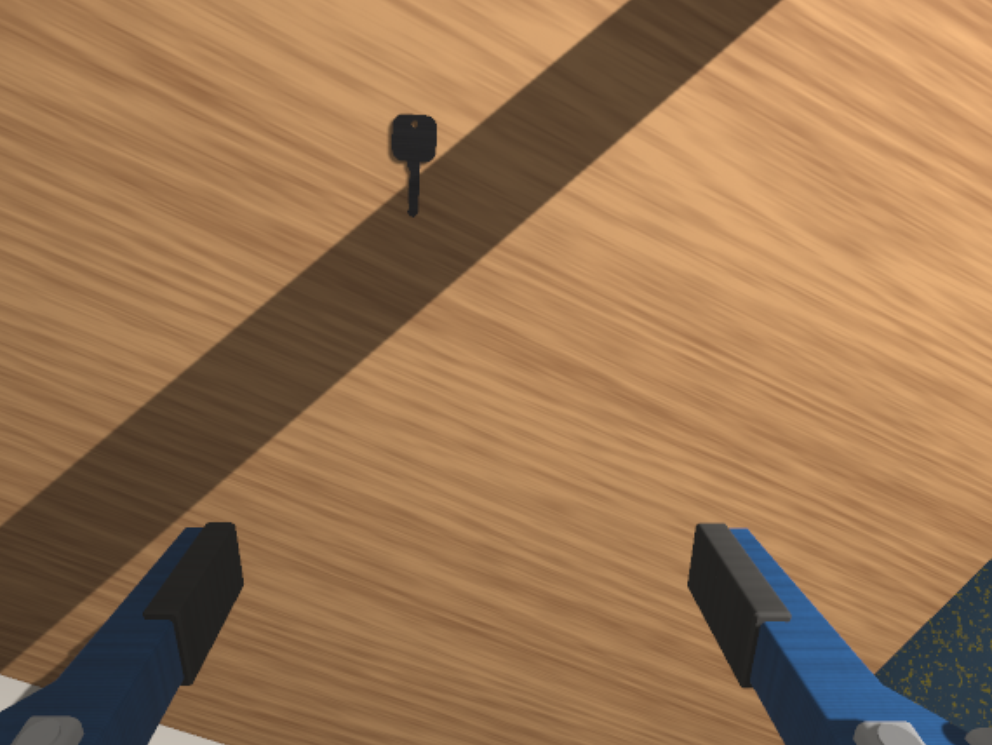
How far must I push the gripper forward so the fingertips line up with the key?
26.9 cm ahead.

so is the key left of the tool tip or what
Reply YES or NO.
YES

Determine if the end effector, advanced 40 cm along its pointing direction, would still be short of point (623, 6). Reply YES or NO.
NO

From the wrist camera view, how far is point (376, 524) from the fingertips?
About 35.4 cm straight-line.

In the image from the wrist camera, what shift lines the gripper up on point (623, 6)?
The move is 9.1 cm right and 16.2 cm up.

